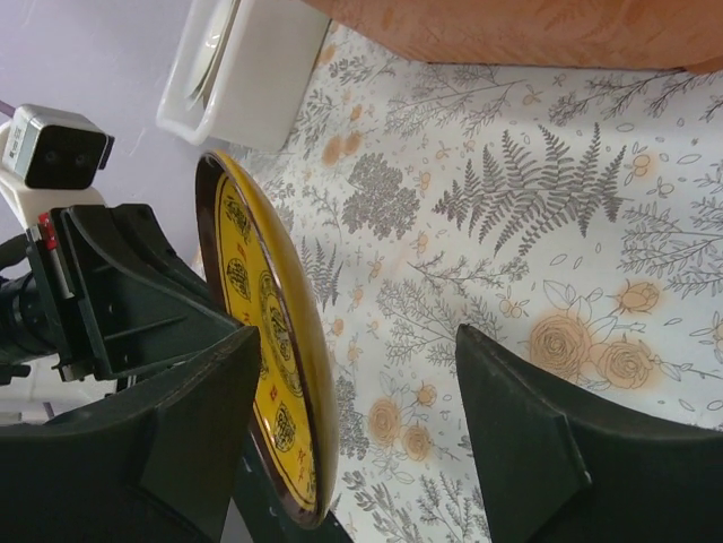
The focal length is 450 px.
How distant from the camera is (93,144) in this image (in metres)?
0.263

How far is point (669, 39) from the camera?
0.216m

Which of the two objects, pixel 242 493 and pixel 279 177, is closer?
pixel 242 493

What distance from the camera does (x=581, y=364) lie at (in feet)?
0.889

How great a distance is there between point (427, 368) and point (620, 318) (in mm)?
152

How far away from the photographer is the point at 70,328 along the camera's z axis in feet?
0.805

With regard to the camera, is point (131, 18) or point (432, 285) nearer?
point (432, 285)

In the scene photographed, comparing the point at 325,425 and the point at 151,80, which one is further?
the point at 151,80

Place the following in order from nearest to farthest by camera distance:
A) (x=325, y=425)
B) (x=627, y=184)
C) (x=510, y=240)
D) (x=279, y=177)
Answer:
(x=325, y=425) → (x=627, y=184) → (x=510, y=240) → (x=279, y=177)

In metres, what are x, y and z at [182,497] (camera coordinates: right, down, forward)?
(-0.034, 0.042, 0.083)

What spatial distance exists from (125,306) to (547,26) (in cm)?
28.0

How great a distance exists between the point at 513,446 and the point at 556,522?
19mm

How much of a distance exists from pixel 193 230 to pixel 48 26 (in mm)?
387

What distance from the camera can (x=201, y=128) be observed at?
0.550 metres

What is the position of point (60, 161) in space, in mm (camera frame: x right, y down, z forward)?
(-174, -67, 254)

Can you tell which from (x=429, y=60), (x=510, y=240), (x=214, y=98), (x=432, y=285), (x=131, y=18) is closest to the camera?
(x=510, y=240)

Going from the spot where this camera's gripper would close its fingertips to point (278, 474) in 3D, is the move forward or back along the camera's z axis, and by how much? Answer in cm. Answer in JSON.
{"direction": "forward", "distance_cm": 5.0}

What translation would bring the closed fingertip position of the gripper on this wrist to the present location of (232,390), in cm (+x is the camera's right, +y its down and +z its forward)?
(-3.2, 1.0, -3.6)

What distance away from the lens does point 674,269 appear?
242 mm

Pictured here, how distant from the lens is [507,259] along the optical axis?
326mm

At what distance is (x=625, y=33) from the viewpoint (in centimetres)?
22.0

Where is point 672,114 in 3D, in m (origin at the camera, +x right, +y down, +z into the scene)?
(0.183, -0.095, 0.259)

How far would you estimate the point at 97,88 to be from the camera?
28.74 inches

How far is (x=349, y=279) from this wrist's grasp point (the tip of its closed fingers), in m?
0.319

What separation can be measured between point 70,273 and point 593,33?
30.7cm

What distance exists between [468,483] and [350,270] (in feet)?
0.769

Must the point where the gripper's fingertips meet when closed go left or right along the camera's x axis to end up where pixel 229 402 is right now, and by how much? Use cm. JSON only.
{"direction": "left", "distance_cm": 3.2}
